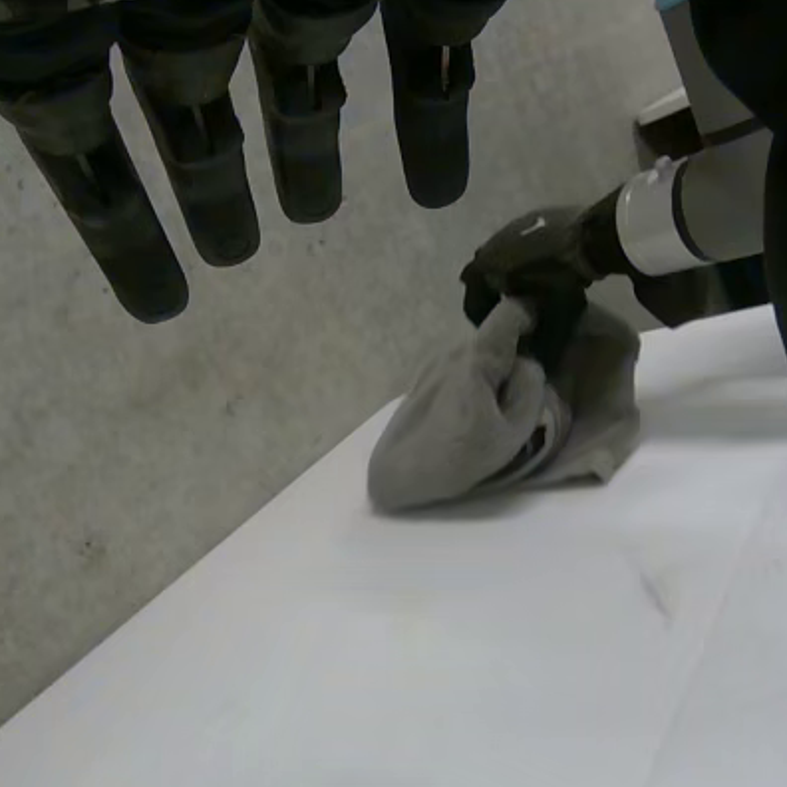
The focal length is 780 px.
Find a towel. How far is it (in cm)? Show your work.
Pixel: (485, 422)
Edge pixels: (488, 317), (514, 486)
Size in pixels = √((514 − 488)² + (486 − 317)²) = 171 px
True size ≈ 12.3 cm
Depth = focal length × true size ÷ size in pixels = 780 × 12.3 ÷ 171 = 56.1 cm
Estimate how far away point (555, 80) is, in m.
1.388
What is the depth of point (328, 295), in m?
0.933
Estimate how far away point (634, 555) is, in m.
0.440
